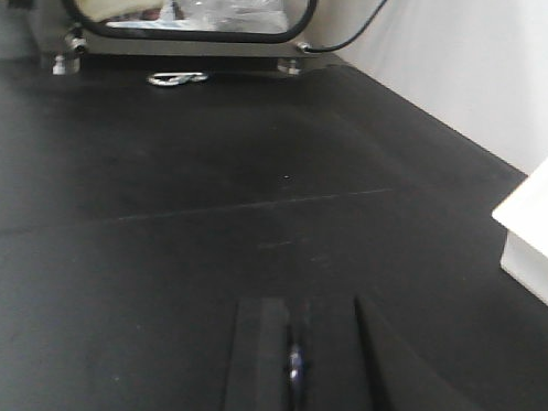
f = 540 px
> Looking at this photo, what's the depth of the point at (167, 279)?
Around 44.3 cm
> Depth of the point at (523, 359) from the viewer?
Around 42.1 cm
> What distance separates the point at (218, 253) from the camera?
Around 48.3 cm
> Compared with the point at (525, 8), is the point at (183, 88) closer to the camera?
No
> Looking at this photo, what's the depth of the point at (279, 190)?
Around 60.3 cm
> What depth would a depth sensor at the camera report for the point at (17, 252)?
Around 44.6 cm
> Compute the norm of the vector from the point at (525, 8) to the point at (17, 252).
Around 67.6 cm
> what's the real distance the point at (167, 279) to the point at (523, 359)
Around 28.8 cm
